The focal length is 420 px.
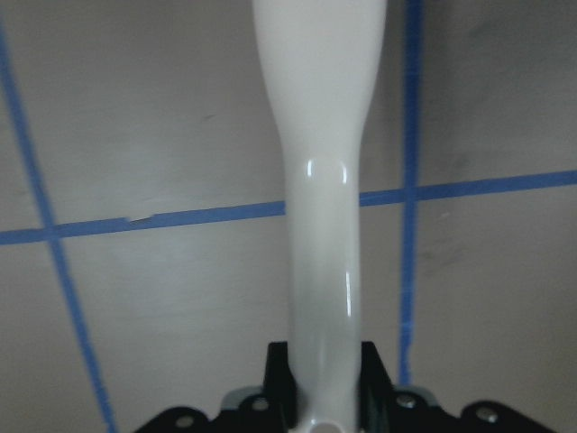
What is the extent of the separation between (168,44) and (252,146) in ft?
0.250

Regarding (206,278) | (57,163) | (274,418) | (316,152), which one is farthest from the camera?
(206,278)

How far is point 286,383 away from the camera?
0.423ft

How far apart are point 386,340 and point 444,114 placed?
174 millimetres

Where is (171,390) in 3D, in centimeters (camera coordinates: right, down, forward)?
(-9.9, 14.3, 33.8)

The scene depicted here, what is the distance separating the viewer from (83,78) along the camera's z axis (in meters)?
0.247

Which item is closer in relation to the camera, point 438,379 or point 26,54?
point 26,54

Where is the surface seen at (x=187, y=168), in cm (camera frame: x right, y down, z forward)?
(-6.8, -2.9, 26.9)

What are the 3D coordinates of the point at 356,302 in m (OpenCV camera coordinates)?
(0.020, 0.029, 0.136)

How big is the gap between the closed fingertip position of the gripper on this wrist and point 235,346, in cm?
17.8

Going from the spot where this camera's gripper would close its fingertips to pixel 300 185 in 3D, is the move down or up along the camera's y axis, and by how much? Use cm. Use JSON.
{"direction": "up", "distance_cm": 6.9}

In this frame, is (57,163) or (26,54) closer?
(26,54)

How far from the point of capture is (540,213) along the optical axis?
286mm

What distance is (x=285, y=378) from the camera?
13.1cm

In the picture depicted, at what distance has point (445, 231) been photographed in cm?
29.0

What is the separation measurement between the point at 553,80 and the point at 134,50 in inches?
9.91

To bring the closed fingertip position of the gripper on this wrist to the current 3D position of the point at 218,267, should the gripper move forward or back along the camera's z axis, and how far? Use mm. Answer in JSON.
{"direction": "forward", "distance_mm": 137}

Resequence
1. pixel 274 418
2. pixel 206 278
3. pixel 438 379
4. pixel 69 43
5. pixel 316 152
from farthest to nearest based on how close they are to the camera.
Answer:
pixel 438 379 > pixel 206 278 > pixel 69 43 > pixel 316 152 > pixel 274 418

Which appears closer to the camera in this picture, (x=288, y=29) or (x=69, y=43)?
(x=288, y=29)

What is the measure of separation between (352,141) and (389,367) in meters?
0.255

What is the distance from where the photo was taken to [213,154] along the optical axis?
10.48 inches

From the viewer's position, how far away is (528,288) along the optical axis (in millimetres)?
308

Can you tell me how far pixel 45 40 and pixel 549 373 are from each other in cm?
43.3

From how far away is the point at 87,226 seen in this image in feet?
0.926

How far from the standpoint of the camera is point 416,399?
0.113 metres

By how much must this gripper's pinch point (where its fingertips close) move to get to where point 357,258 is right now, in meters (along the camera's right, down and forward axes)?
(0.010, -0.045, -0.022)

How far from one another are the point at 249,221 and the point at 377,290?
0.107 m
